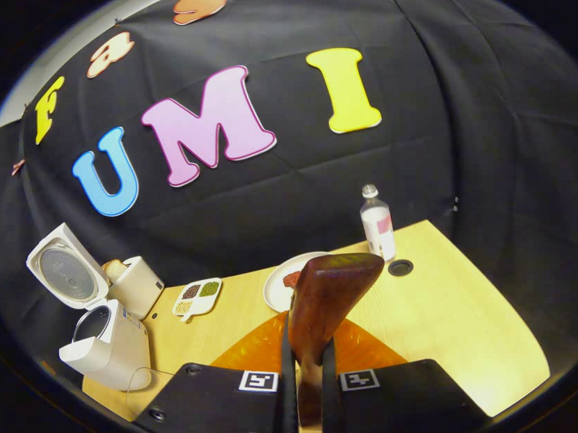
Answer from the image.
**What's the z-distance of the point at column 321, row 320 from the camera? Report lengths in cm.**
Close to 7.7 cm.

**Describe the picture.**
A gripper holds a brown wooden-handled tool over a light wood table with a bottle, a plate, a sectioned tray and white appliances with open lids, in front of a black curtain with colorful letters.

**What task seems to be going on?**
The gripper is holding a wooden-handled tool over a table, seemingly to prepare or serve food.

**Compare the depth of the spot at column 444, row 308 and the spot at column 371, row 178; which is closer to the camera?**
The spot at column 444, row 308 is nearer the lens.

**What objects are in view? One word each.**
Letters, curtain, table, bottle, plate, tray, cooker, gripper, handle, markers

